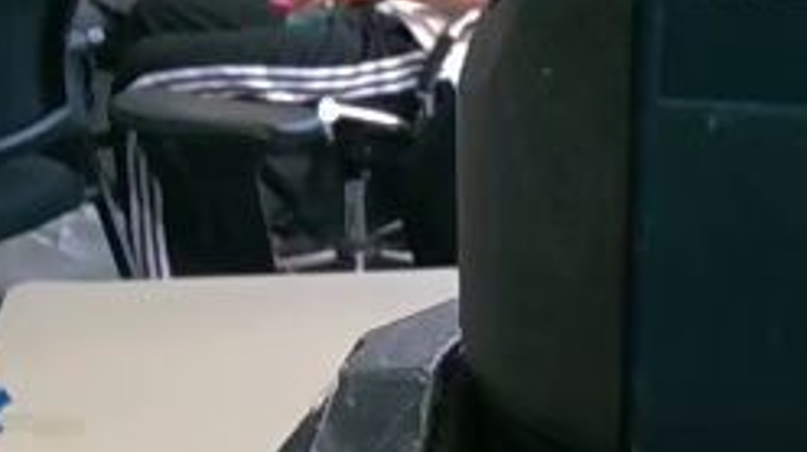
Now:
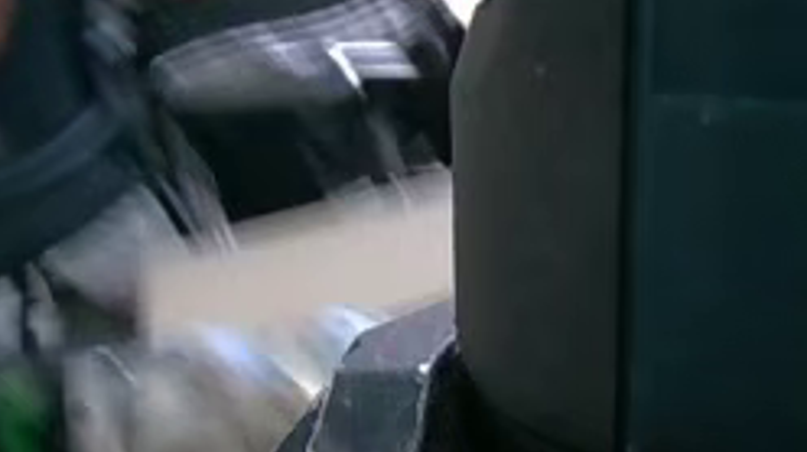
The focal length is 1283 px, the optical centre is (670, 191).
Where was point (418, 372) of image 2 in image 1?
on the gripper
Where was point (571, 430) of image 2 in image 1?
on the gripper
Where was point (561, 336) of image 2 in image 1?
on the gripper
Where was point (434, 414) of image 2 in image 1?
on the gripper
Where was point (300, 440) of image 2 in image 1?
on the gripper
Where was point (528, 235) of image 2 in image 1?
on the gripper
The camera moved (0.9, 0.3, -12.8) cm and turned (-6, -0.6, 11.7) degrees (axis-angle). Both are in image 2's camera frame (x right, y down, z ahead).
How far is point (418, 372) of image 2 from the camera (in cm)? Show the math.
Match in image 1: it moves with the camera, so can't triangulate
Estimated depth ≈ 7.6 cm
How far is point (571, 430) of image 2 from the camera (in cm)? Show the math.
Match in image 1: it moves with the camera, so can't triangulate
Estimated depth ≈ 7.0 cm
